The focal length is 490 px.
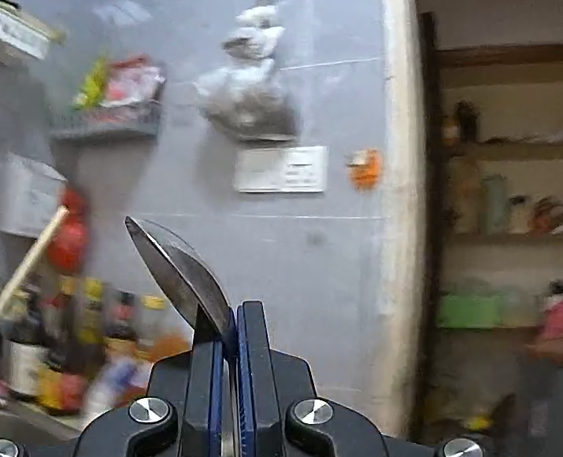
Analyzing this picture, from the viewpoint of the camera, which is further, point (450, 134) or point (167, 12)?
point (450, 134)

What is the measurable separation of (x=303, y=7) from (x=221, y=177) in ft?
1.298

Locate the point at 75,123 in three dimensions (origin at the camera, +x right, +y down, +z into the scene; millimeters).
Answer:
(-458, -234, 996)

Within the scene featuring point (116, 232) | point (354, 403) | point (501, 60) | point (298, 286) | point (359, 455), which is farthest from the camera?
point (501, 60)

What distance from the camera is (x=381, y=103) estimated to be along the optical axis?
2.786 ft

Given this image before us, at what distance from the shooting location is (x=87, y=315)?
905mm

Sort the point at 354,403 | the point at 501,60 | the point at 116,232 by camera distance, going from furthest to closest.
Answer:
the point at 501,60 → the point at 116,232 → the point at 354,403

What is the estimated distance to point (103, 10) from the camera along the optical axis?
115.4 centimetres

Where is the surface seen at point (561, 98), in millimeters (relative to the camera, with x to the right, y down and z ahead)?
(1303, -557, 1902)

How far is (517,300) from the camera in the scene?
187.3cm

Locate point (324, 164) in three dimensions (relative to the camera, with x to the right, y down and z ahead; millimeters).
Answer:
(80, -115, 875)

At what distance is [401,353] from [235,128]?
1.646 ft

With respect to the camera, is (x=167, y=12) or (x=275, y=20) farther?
(x=167, y=12)

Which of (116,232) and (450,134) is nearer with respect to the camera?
(116,232)

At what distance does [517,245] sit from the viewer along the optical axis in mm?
1916

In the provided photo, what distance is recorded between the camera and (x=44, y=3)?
966 mm

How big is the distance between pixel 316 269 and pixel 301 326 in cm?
10.5

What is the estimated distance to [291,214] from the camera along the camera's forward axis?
0.888 m

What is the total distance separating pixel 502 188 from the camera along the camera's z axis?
77.19 inches

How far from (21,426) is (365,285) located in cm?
65.9

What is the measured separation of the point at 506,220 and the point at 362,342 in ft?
4.619

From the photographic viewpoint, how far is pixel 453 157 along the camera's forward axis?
6.710 feet

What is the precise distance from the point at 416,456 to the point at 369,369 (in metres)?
0.764
